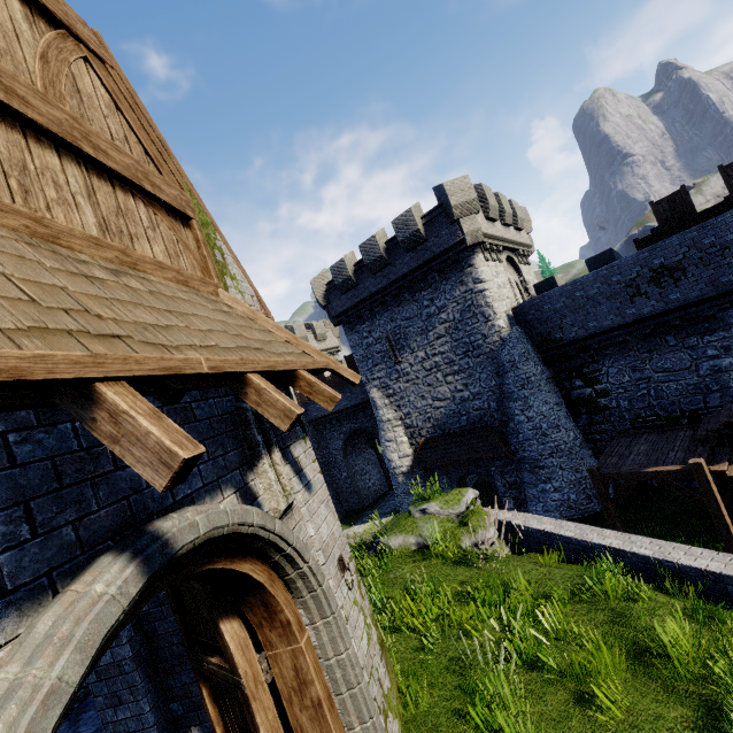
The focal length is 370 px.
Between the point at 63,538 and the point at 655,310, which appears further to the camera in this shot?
the point at 655,310

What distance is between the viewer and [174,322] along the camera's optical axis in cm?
270

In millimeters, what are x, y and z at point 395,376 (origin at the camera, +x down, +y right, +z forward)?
(575, 1777, 22297)

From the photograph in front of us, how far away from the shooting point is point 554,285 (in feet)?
69.6

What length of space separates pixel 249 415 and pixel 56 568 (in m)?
2.21

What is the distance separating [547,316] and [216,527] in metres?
18.4

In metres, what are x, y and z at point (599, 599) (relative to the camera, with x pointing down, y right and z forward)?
(3.63, 3.64, 5.75)

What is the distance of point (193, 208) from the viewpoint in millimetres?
4741

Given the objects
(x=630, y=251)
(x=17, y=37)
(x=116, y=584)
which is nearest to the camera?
(x=116, y=584)

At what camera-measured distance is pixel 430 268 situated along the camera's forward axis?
19215 millimetres

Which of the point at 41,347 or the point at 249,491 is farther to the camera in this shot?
the point at 249,491

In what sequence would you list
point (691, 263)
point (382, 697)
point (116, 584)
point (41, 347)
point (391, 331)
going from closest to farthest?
point (41, 347) < point (116, 584) < point (382, 697) < point (691, 263) < point (391, 331)

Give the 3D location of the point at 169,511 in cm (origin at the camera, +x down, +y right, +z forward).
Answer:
(105, -142, 266)

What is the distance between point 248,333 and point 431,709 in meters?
5.44

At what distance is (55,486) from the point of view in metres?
2.00

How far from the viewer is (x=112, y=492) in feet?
7.53

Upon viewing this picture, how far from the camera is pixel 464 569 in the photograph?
309 inches

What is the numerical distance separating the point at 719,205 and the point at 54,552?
19.8m

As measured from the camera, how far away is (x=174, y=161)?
184 inches

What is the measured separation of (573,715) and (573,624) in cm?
152

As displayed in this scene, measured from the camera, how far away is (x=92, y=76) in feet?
12.7

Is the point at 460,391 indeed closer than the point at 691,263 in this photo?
No

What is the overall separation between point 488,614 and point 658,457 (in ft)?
33.8
